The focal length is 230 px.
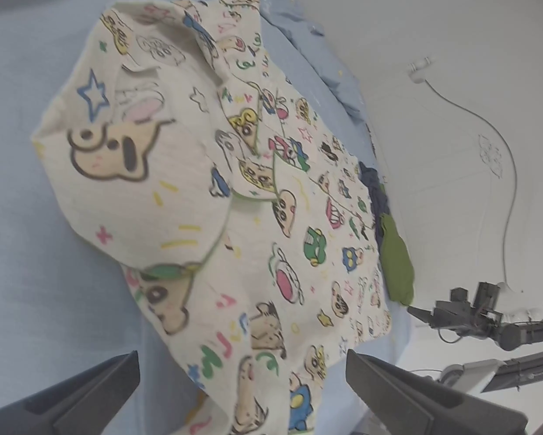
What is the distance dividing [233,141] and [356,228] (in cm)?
30.5

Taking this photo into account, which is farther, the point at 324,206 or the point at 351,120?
the point at 351,120

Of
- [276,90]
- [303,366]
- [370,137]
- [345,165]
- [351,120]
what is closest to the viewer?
[303,366]

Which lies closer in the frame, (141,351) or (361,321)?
(141,351)

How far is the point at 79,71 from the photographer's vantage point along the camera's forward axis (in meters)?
0.076

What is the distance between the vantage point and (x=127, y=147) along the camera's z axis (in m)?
0.083

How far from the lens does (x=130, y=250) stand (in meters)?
0.091

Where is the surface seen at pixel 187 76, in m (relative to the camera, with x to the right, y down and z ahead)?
(-0.067, -0.122, 0.170)

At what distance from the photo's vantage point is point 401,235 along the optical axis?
99.3 cm

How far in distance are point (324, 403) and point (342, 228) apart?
9.36 inches

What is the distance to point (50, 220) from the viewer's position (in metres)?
0.076

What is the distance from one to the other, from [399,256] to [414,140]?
0.804 metres

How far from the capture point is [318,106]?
1.721 ft

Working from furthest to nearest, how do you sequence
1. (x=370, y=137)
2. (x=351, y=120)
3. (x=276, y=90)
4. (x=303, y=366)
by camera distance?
(x=370, y=137), (x=351, y=120), (x=276, y=90), (x=303, y=366)

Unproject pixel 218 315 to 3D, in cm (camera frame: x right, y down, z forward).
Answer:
(-2.3, 4.3, 9.1)

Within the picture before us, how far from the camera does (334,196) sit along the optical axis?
37.1 centimetres

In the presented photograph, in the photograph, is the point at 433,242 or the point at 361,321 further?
the point at 433,242

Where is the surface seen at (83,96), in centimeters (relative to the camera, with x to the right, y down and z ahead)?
(-9.0, -6.4, 8.3)

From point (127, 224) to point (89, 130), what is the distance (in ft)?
0.144

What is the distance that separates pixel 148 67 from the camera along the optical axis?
140 mm

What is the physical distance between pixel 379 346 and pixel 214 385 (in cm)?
47.3

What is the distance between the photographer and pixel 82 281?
0.081m

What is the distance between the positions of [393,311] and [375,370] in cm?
63.6
